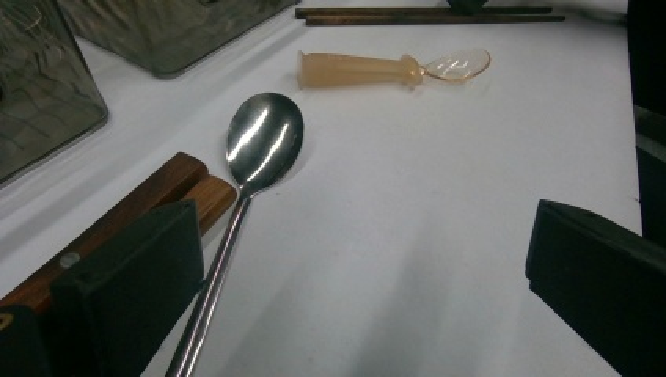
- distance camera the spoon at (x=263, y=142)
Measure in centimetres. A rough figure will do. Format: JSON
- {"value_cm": 16}
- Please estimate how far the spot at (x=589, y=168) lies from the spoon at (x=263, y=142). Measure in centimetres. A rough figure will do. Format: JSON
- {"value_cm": 19}
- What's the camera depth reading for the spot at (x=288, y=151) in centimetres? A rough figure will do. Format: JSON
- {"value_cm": 16}
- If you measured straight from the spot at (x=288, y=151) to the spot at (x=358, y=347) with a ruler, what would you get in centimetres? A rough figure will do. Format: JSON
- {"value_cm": 9}
